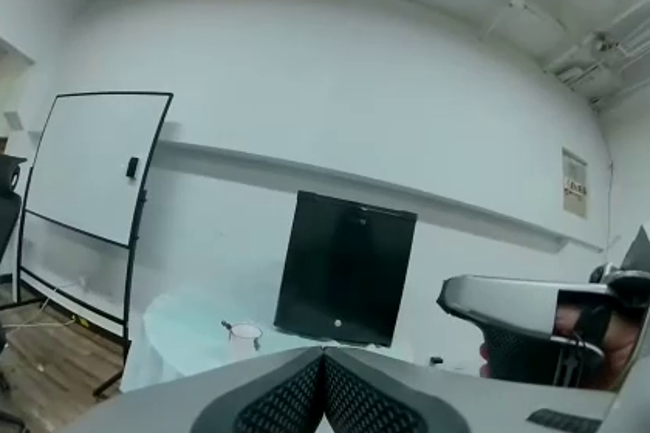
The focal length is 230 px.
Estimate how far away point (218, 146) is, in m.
1.203
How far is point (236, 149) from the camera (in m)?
1.208
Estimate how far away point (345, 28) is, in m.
1.271
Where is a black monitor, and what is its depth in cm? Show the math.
Location: (342, 266)
Edges: (284, 260), (404, 284)
Size in the image = sqrt((404 - 284)^2 + (284 - 260)^2) = 122 px
Real size ≈ 39.5 cm
Distance = focal length * real size / size in the image = 230 * 39.5 / 122 = 74.5 cm
